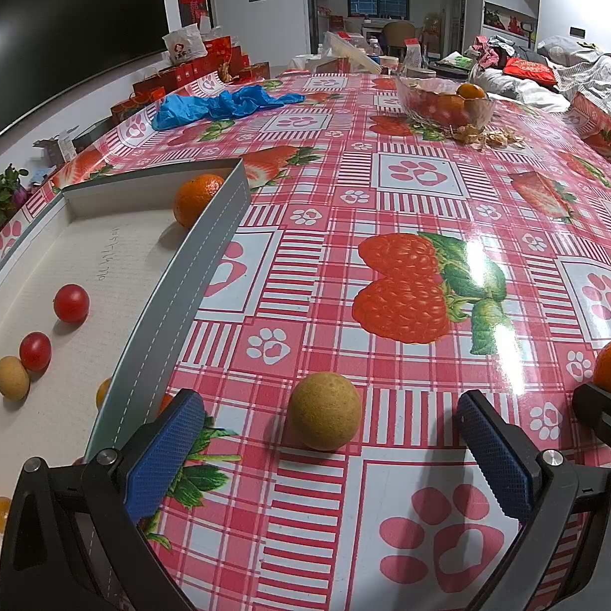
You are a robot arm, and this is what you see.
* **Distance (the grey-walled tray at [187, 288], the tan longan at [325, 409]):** 9 cm.
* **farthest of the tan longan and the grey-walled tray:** The grey-walled tray.
